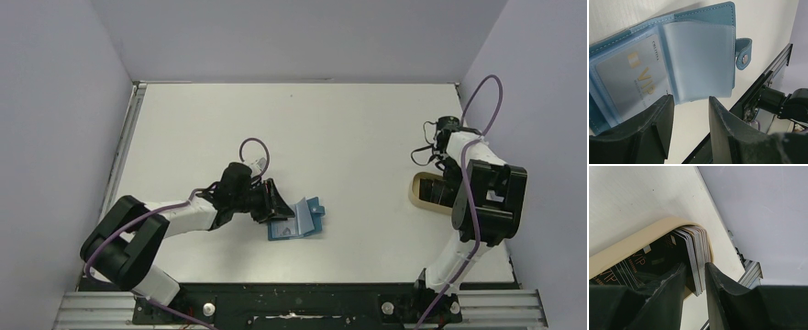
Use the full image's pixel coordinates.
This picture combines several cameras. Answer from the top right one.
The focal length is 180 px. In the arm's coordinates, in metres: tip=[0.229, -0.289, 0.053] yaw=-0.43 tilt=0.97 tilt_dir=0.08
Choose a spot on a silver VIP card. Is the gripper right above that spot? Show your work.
Silver VIP card: pixel (634, 81)
Spot straight below the gripper: (659, 83)
Gap right in the image ≈ -0.026 m
Gap up in the image ≈ 0.012 m
Image right, in the arm's axes = (cos(yaw), sin(yaw)) = (cos(-0.43), sin(-0.43)) = (0.909, -0.417)
Image up, in the arm's axes = (-sin(yaw), cos(yaw)) = (0.417, 0.909)
Move = gap right × image right + gap up × image up = -0.026 × (0.909, -0.417) + 0.012 × (0.417, 0.909) = (-0.019, 0.022) m
Goal = tip + move = (0.229, -0.289) + (-0.019, 0.022) = (0.210, -0.267) m
Length of the move = √((-0.019)² + 0.022²) = 0.029 m
Lined up (within 0.02 m)? 0.029 ≥ 0.02, so no
